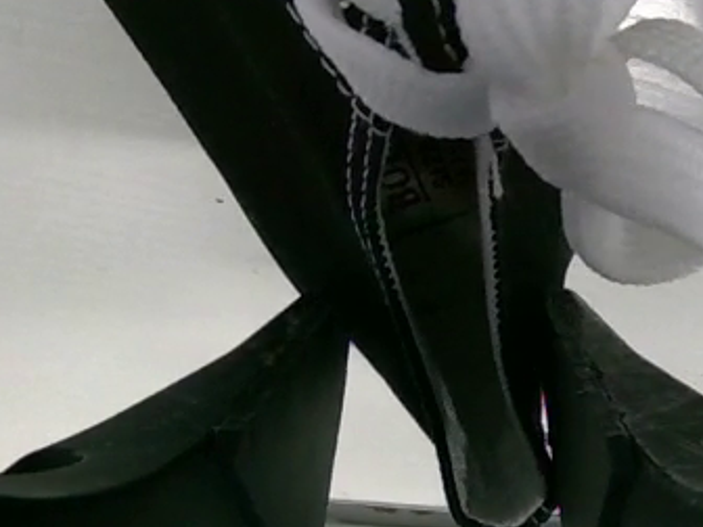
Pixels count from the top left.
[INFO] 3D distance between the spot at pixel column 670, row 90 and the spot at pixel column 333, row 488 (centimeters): 15.3
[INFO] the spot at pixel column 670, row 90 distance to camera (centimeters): 16.4
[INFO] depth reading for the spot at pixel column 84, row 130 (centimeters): 16.9
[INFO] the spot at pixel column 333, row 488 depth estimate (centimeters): 25.1
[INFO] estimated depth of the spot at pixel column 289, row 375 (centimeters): 10.9
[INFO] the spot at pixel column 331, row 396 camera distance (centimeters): 14.0
